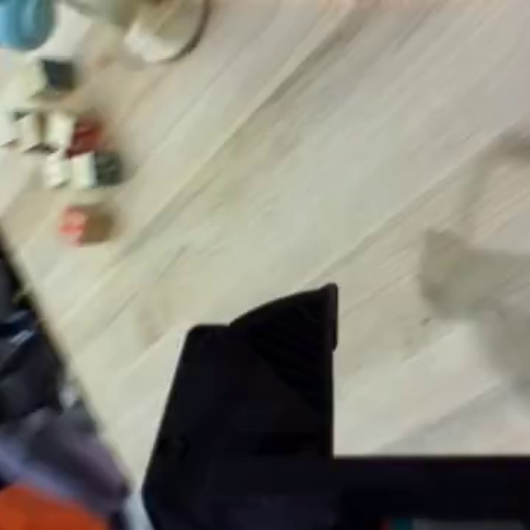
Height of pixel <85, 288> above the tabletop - 0 centimeters
